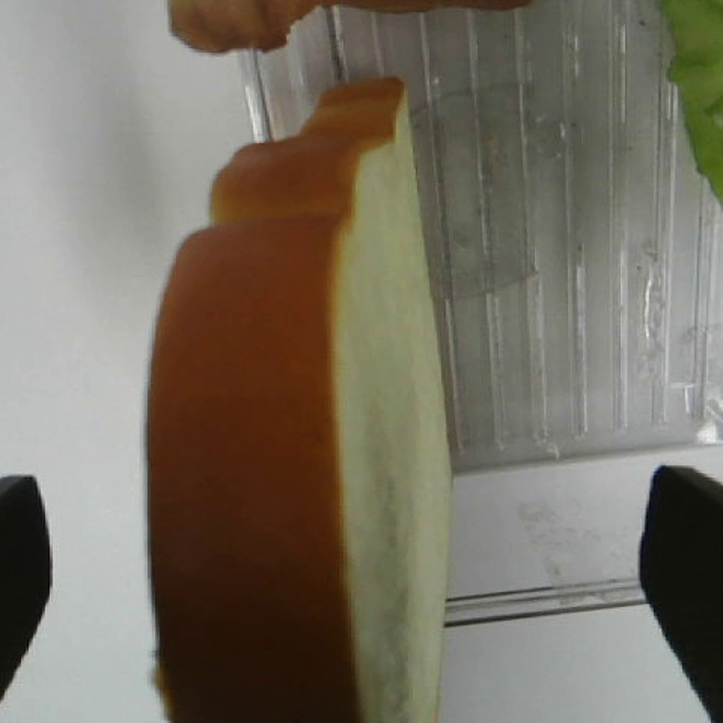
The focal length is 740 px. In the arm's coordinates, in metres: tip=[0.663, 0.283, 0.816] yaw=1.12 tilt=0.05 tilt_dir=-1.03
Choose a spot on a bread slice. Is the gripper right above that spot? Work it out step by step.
Bread slice: pixel (298, 467)
Where the gripper would land: (348, 319)
Gap right in the picture ≈ -0.004 m
Gap up in the picture ≈ 0.038 m (measured in the arm's xy plane; from this camera angle, the point appears below the landing spot)
Picture right, in the arm's axes = (cos(yaw), sin(yaw)) = (cos(1.12), sin(1.12)) = (0.436, 0.900)
Picture up, in the arm's axes = (-sin(yaw), cos(yaw)) = (-0.900, 0.436)
Move = gap right × picture right + gap up × picture up = -0.004 × (0.436, 0.900) + 0.038 × (-0.900, 0.436) = (-0.036, 0.013) m
Target = tip + move = (0.663, 0.283) + (-0.036, 0.013) = (0.627, 0.296) m
Distance to move = √((-0.036)² + 0.013²) = 0.038 m
Lined up (within 0.02 m)? 0.038 ≥ 0.02, so no
